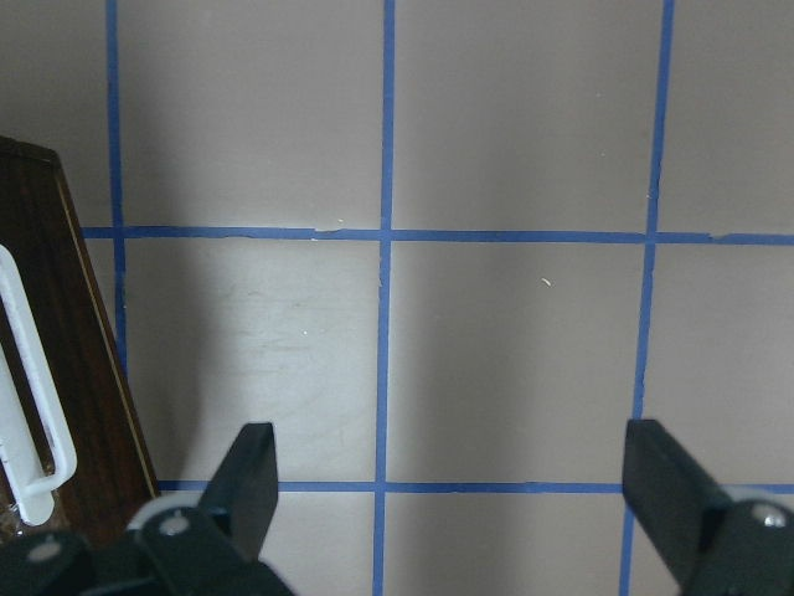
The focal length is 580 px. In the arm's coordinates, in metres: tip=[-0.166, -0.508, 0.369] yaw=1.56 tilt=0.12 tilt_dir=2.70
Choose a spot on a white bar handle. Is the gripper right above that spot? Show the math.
White bar handle: pixel (31, 487)
Spot straight below the gripper: (409, 302)
Gap right in the image ≈ -0.238 m
Gap up in the image ≈ -0.095 m
Image right, in the arm's axes = (cos(yaw), sin(yaw)) = (cos(1.56), sin(1.56)) = (0.011, 1.000)
Image up, in the arm's axes = (-sin(yaw), cos(yaw)) = (-1.000, 0.011)
Move = gap right × image right + gap up × image up = -0.238 × (0.011, 1.000) + (-0.095) × (-1.000, 0.011) = (0.092, -0.239) m
Target = tip + move = (-0.166, -0.508) + (0.092, -0.239) = (-0.074, -0.747) m
Distance to move = √(0.092² + (-0.239)²) = 0.256 m
Lined up (within 0.02 m)? 0.256 ≥ 0.02, so no
